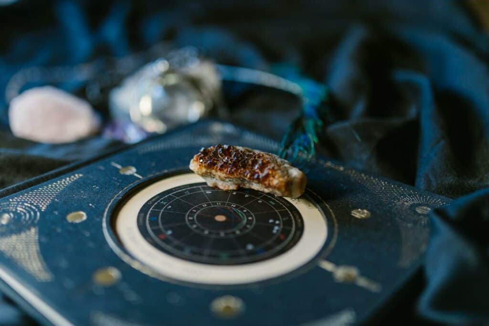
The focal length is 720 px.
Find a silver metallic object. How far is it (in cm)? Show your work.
Position in the image: (167, 92)
Edges: (111, 111), (218, 75)
Size in pixels = √((218 - 111)² + (111 - 75)²) = 113 px
Actual size ≈ 7.7 cm
Distance = focal length × actual size / size in pixels = 720 × 7.7 / 113 = 49.1 cm
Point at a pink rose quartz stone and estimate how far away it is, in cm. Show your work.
Position in the image: (51, 116)
Edges: (8, 111), (99, 121)
Size in pixels = √((99 - 8)² + (121 - 111)²) = 92 px
Actual size ≈ 5.8 cm
Distance = focal length × actual size / size in pixels = 720 × 5.8 / 92 = 45.4 cm
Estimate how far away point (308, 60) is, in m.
0.528
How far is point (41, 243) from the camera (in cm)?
31.4
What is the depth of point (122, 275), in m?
0.298
